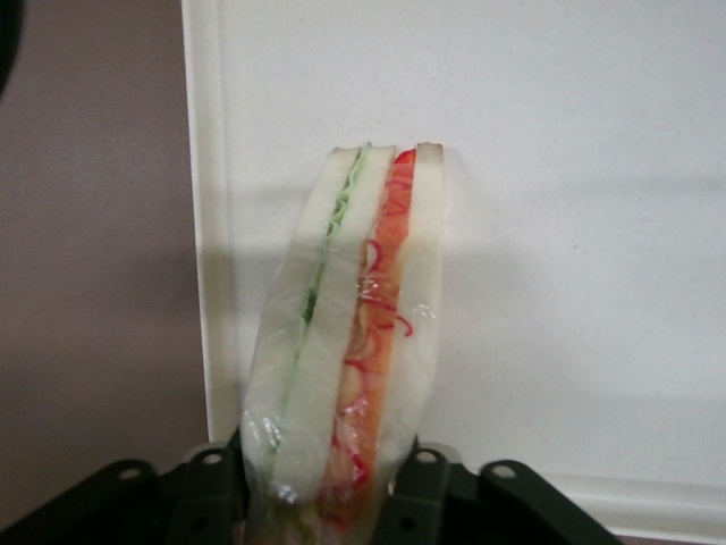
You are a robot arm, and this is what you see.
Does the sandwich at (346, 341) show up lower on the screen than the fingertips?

No.

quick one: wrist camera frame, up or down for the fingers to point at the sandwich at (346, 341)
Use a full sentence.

From the wrist cam's viewpoint, getting the tool on the sandwich at (346, 341) means going up.

